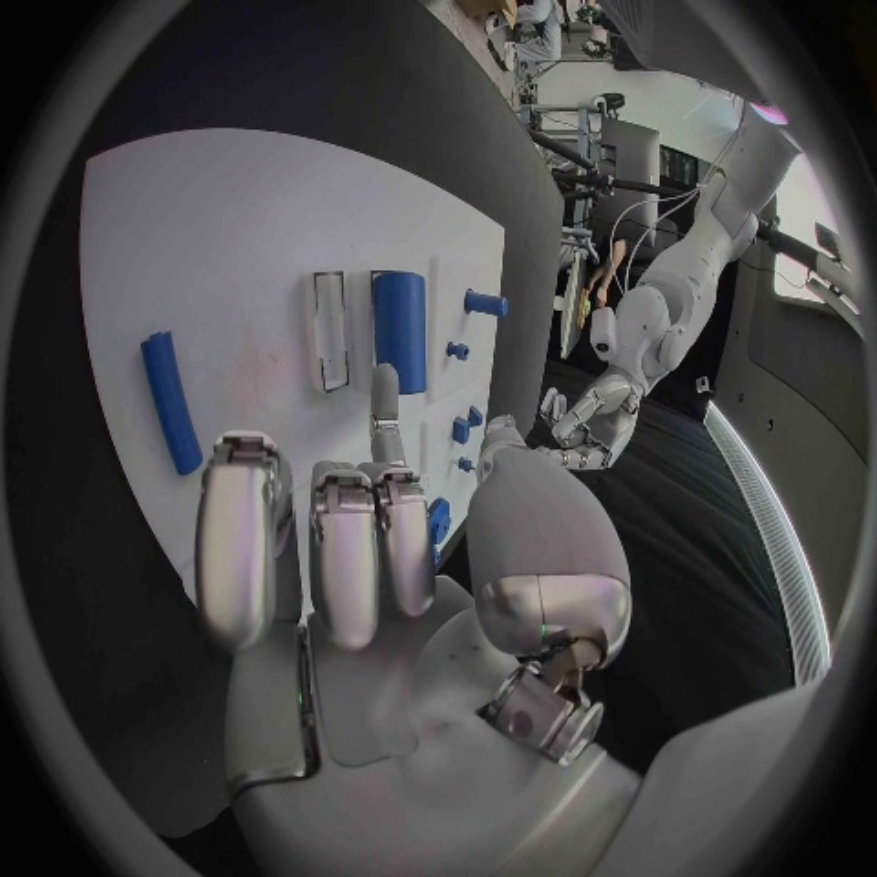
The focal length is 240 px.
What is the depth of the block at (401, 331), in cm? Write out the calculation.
Physical span ≈ 3.0 cm
Edge pixels: (374, 333), (424, 331)
Span in the image = √((424 - 374)² + (333 - 331)²) = 50 px
Depth = focal length · physical span / span in the image = 240 · 3.0 / 50 = 14.4 cm
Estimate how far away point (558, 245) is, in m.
0.523
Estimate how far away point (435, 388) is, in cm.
23.8
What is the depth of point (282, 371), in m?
0.121
